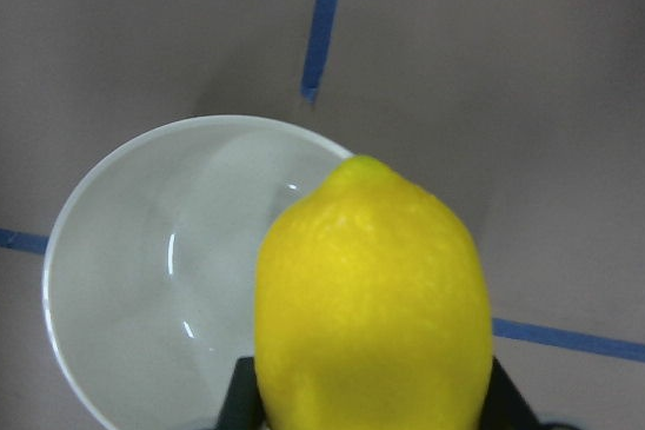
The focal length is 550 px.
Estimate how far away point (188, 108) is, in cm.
26.5
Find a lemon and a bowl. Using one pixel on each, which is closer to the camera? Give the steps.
Lemon: pixel (373, 339), depth ~ 12.4 cm
Bowl: pixel (148, 269), depth ~ 26.3 cm
Depths: 12.4 < 26.3
Closer to the camera: lemon
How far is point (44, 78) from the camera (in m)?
0.264
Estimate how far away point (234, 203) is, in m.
0.266
